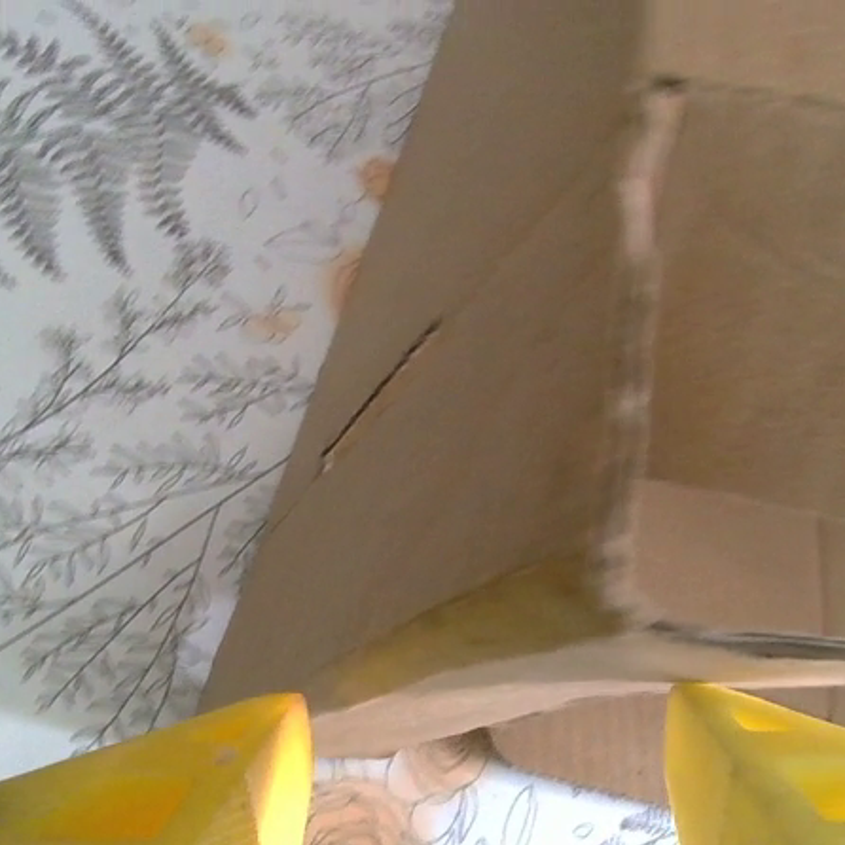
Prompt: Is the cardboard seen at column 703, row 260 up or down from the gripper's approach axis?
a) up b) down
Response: a)

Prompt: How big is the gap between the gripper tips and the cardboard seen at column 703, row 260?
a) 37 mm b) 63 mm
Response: b)

